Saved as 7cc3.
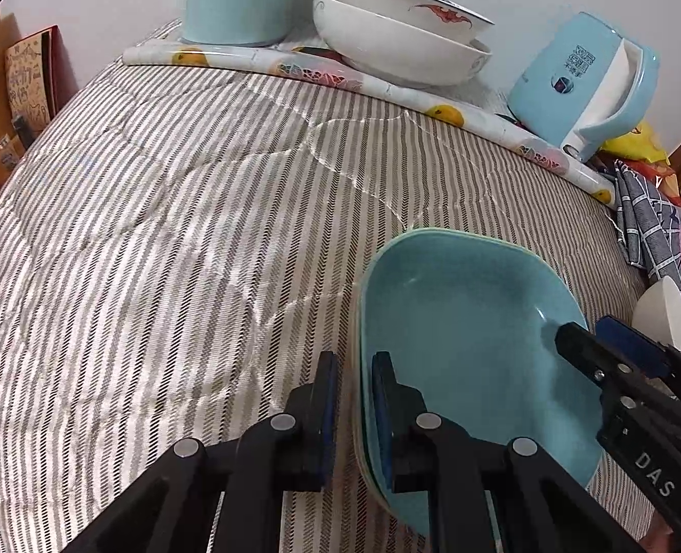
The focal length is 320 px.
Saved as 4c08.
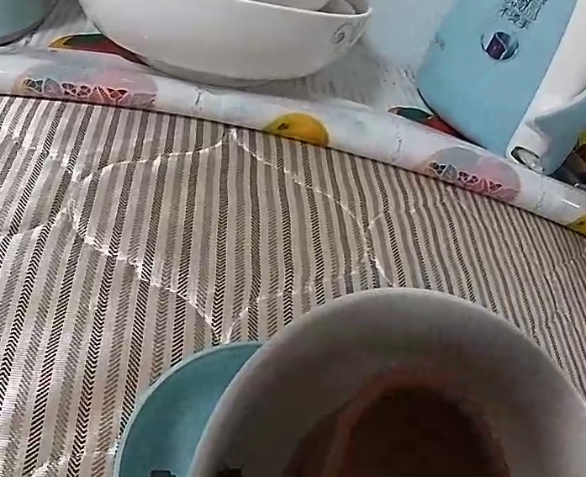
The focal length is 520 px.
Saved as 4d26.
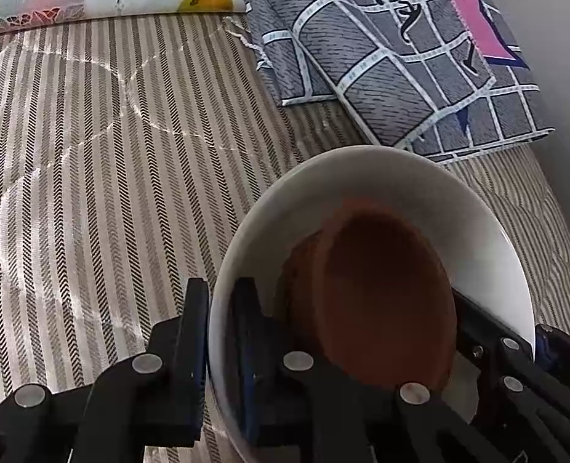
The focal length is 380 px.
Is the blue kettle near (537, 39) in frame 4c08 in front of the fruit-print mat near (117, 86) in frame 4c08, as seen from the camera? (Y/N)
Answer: N
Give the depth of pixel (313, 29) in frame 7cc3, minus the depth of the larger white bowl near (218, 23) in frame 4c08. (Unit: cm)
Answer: 6.1 centimetres
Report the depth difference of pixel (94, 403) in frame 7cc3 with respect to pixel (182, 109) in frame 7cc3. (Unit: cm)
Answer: -9.3 centimetres
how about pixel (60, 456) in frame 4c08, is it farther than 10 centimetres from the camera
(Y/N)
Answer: Y
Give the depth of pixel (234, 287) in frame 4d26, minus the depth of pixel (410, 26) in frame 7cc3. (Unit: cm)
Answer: -8.3 centimetres
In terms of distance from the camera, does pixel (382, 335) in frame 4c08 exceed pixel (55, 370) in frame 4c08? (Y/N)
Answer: N
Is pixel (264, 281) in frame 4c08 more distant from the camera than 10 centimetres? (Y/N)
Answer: Y
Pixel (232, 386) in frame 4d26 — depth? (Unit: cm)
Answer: 8.8 centimetres
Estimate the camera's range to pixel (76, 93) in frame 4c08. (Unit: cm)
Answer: 26.6 centimetres
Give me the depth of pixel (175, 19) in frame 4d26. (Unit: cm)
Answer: 22.2 centimetres
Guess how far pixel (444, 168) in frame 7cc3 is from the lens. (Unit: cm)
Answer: 23.0 centimetres
